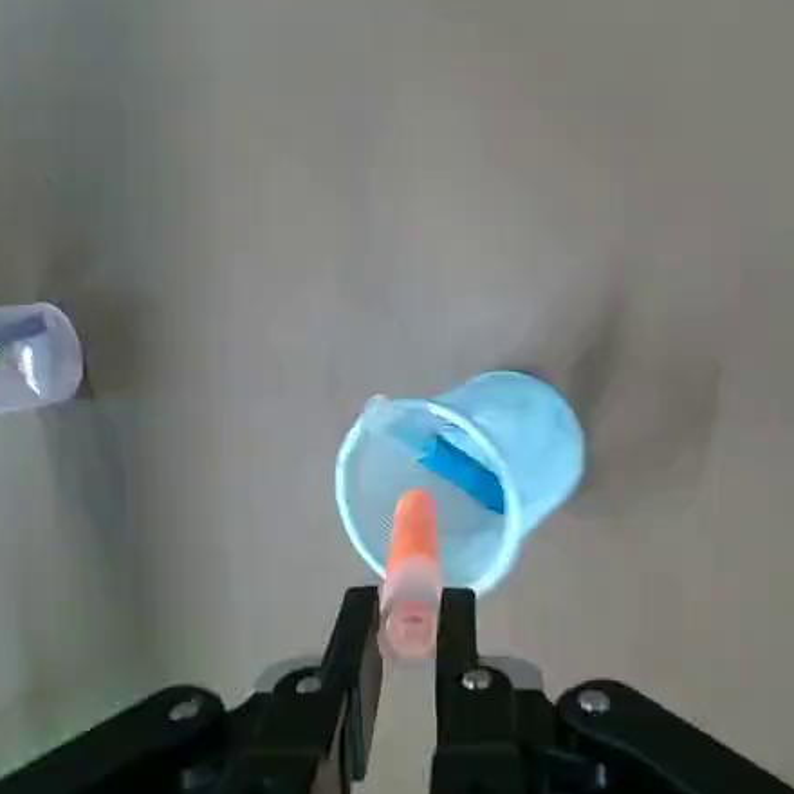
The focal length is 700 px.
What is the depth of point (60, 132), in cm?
50.1
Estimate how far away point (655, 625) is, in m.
0.36
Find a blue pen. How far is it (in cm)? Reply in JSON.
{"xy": [455, 464], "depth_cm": 32.1}
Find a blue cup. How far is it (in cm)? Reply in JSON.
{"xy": [497, 433], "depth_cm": 29.4}
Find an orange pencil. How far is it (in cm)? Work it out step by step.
Pixel: (408, 562)
Edges: (388, 570), (440, 577)
Apparent span = sqrt((440 - 388)^2 + (577 - 570)^2) = 52 px
True span ≈ 1.3 cm
Distance = focal length * true span / apparent span = 700 * 1.3 / 52 = 17.5 cm
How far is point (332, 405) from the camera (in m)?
0.43
